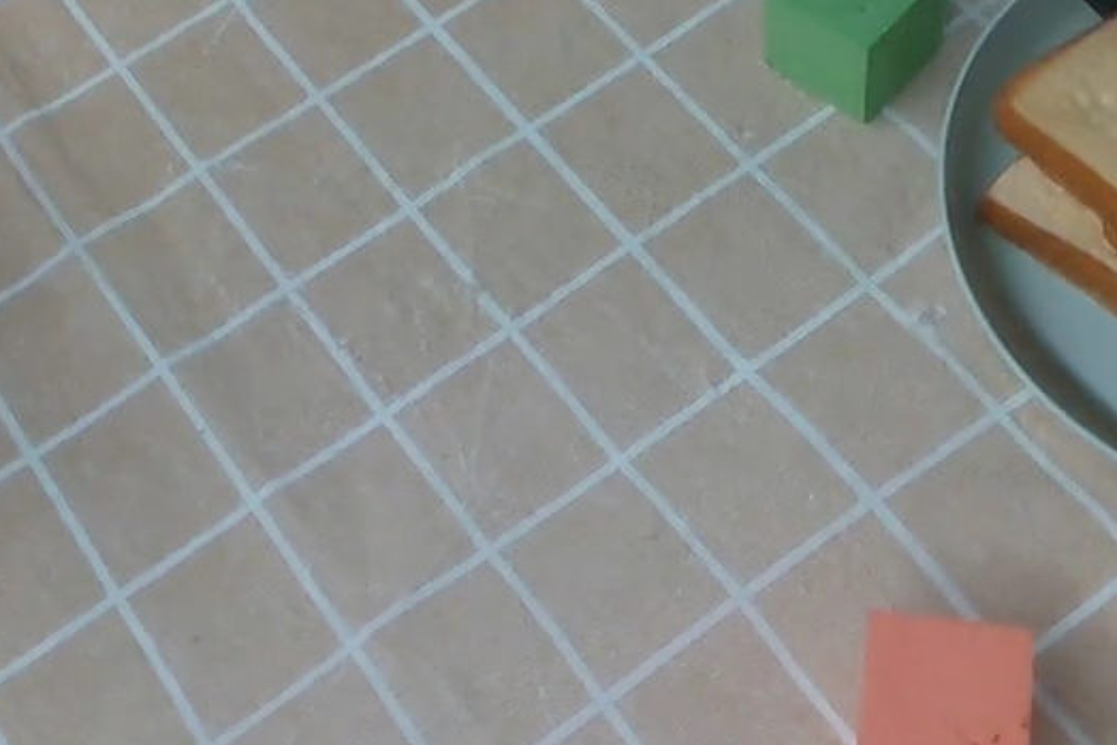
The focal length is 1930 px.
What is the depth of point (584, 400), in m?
0.489
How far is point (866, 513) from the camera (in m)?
0.461
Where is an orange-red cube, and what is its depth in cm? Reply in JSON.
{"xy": [945, 718], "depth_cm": 40.0}
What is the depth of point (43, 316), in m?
0.523
